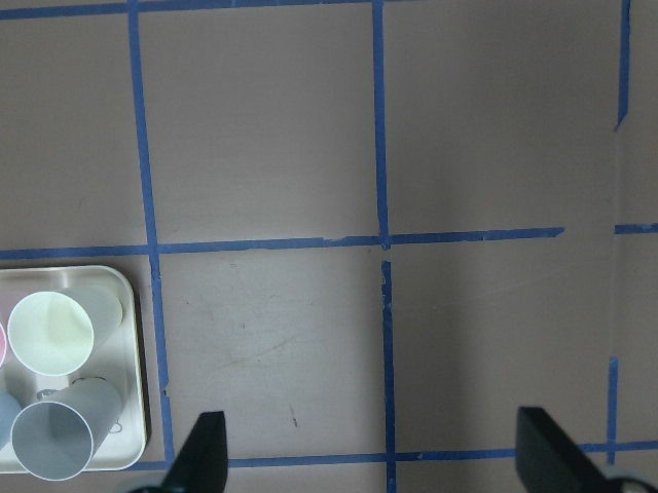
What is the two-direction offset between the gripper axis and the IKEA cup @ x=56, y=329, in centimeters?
29 centimeters left / 6 centimeters down
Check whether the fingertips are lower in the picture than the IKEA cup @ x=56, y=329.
yes
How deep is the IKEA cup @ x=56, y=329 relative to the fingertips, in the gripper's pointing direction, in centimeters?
roughly 31 centimeters
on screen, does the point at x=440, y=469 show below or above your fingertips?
below
